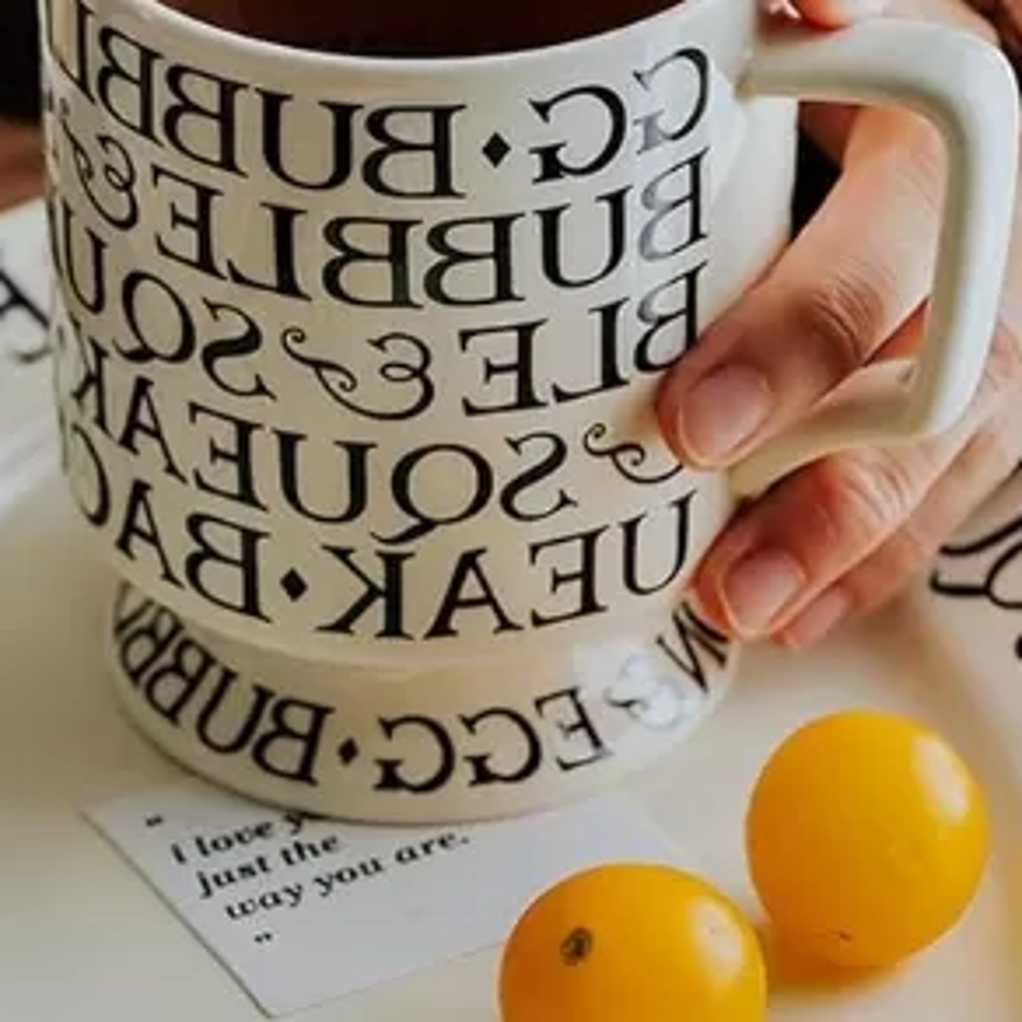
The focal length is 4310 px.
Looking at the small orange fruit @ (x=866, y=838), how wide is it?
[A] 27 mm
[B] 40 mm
A
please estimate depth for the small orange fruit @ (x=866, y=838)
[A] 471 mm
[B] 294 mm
A
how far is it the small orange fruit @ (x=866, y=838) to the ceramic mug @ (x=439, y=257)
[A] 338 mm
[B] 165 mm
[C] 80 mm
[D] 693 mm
C
